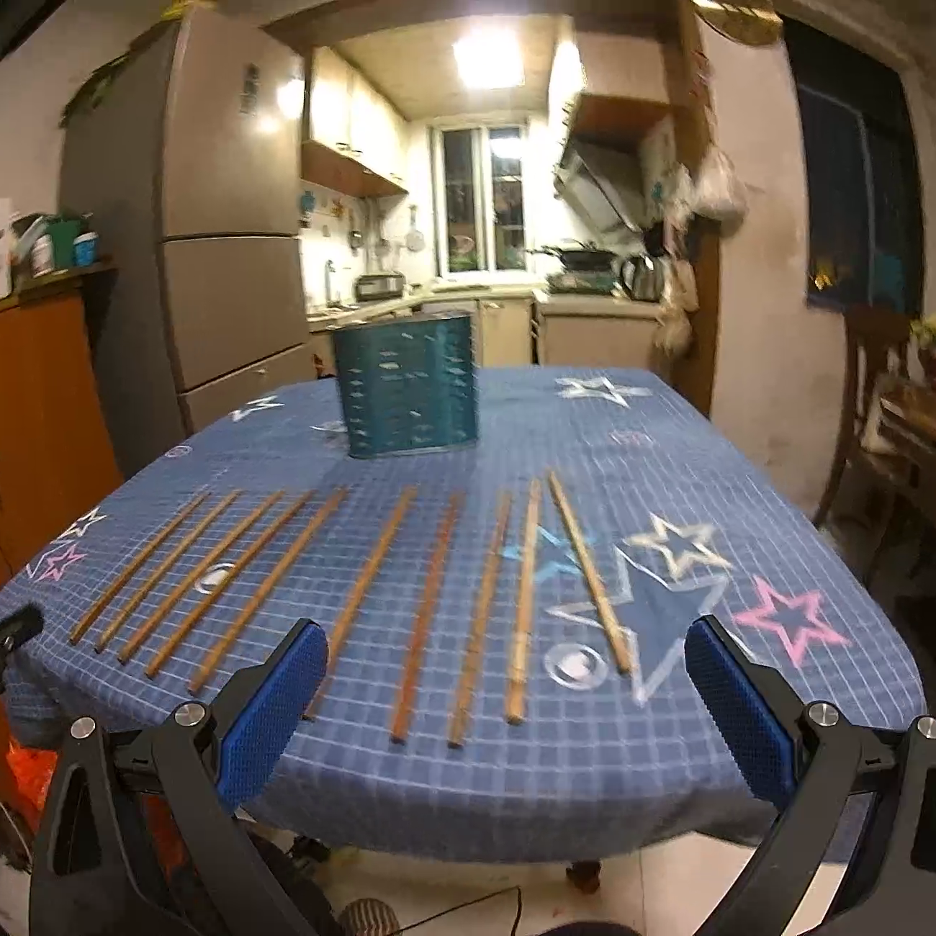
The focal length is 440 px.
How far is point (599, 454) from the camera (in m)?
0.439
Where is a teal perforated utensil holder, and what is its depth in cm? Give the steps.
Position in the image: (408, 386)
Endpoints: (339, 394), (476, 377)
Size in the image = √((476 - 339)² + (394 - 377)²) = 138 px
Real size ≈ 14.6 cm
Distance from the camera = focal length × real size / size in the image = 440 × 14.6 / 138 = 46.6 cm
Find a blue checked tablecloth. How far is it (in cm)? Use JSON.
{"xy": [685, 461], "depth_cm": 41.6}
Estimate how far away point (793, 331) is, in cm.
124.8
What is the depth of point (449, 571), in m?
0.282
